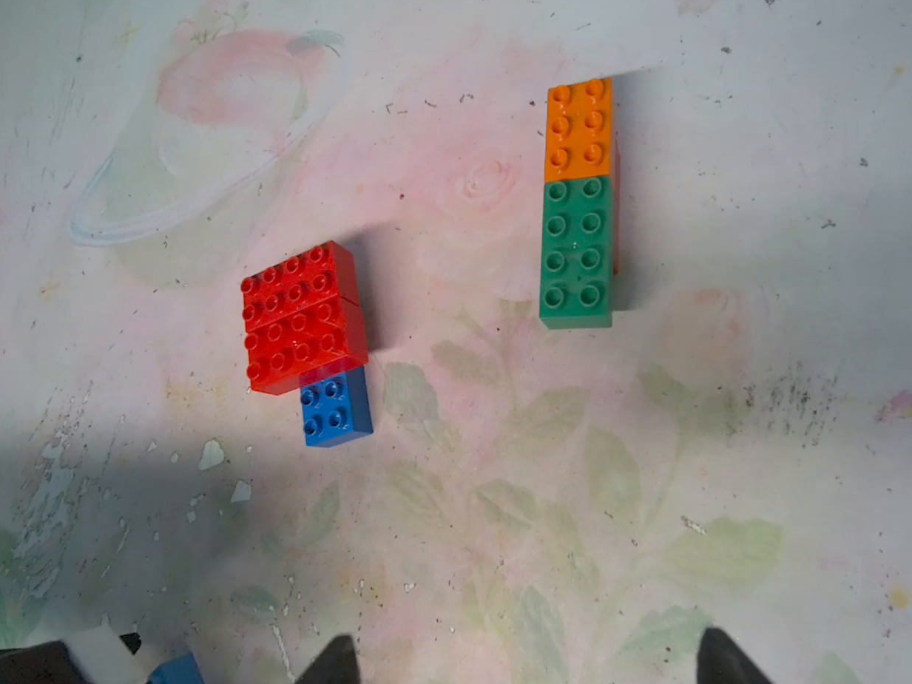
Q1. If a tool must reach the dark blue brick at pixel x=336, y=409 from the side not facing the green brick at pixel x=572, y=254, is that left or right, from the camera's view?
A1. left

Q2. If a vertical line through the gripper splits the frame and I delete the piece holding the dark blue brick at pixel x=336, y=409, is it the right or left piece that gets deleted?
A2. left

